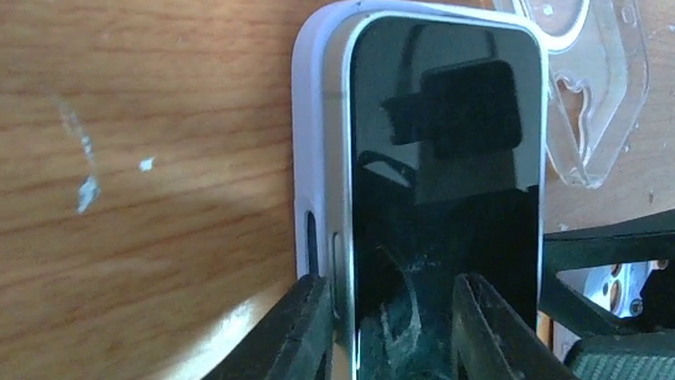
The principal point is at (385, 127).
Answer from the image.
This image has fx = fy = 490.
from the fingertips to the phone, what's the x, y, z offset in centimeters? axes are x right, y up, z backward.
[0.6, 4.1, -0.4]

